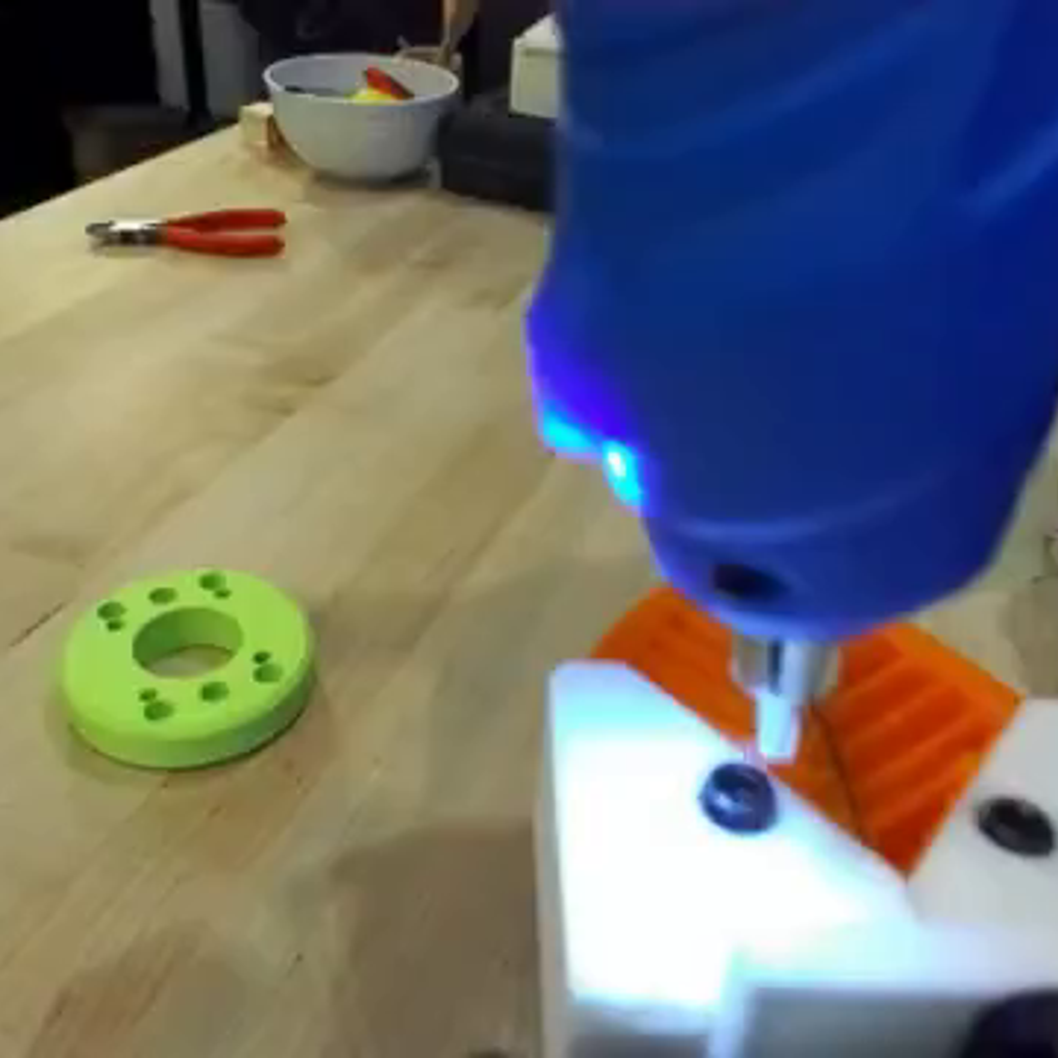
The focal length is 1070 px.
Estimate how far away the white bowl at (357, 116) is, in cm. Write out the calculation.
True span ≈ 12.6 cm
Opposite edges: (274, 117), (439, 117)
Apparent span = 439 - 274 = 165 px
Depth = focal length · true span / apparent span = 1070 · 12.6 / 165 = 81.7 cm
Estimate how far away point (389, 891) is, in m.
0.33
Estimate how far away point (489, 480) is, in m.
0.52
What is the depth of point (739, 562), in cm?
9.4
